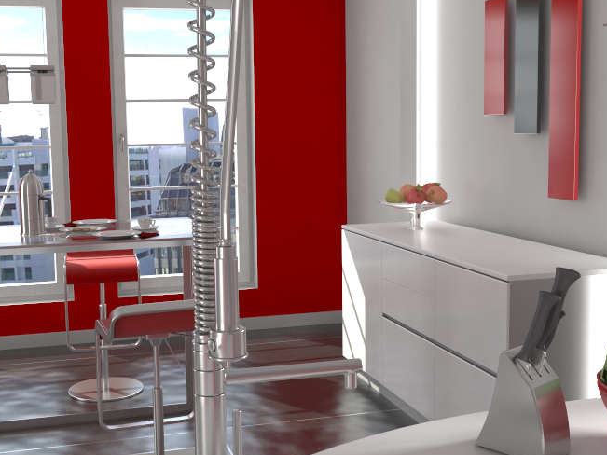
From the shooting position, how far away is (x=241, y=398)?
4471 mm

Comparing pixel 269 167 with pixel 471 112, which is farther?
pixel 269 167

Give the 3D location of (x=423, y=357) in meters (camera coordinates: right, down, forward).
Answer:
(0.56, 0.60, 3.89)

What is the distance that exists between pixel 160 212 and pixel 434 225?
2.06 m

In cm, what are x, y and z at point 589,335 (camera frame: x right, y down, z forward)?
(111, 42, 330)

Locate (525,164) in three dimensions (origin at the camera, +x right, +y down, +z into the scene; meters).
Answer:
(1.12, -0.32, 4.24)

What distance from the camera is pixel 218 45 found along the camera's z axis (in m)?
5.84

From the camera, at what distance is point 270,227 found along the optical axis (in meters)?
5.97

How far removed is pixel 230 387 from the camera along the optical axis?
4662mm

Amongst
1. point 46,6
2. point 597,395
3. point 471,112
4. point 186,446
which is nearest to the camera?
point 597,395

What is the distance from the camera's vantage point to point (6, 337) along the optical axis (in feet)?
18.0

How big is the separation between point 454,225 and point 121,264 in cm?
189

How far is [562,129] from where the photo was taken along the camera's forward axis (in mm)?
3829

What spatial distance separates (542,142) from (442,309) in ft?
3.39

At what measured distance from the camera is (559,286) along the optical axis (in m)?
1.38

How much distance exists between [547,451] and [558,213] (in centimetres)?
276

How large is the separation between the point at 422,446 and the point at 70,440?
2788 millimetres

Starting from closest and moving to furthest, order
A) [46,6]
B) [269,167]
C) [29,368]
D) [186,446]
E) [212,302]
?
[212,302], [186,446], [29,368], [46,6], [269,167]

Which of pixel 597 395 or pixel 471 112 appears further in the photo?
pixel 471 112

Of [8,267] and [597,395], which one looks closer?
[597,395]

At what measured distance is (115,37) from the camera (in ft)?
18.4

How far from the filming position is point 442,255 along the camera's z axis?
366 cm

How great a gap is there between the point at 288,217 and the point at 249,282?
571 millimetres
